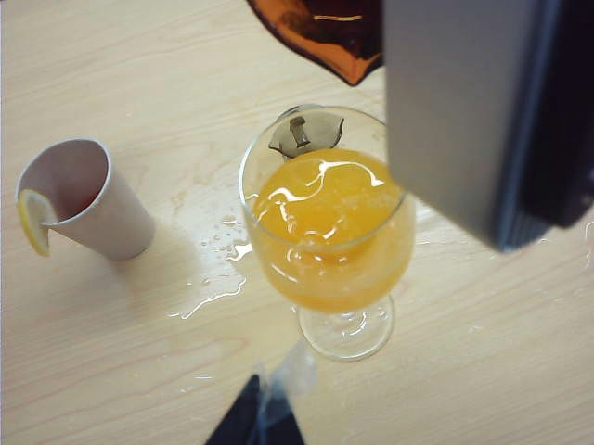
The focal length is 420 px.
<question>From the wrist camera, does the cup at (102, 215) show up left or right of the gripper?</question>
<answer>Left.</answer>
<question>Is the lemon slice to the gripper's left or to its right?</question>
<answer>Left.</answer>
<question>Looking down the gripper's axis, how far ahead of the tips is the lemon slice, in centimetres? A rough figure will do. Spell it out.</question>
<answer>Nineteen centimetres.</answer>
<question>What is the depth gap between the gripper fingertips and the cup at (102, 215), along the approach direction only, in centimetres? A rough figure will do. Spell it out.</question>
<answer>Twenty-one centimetres.</answer>
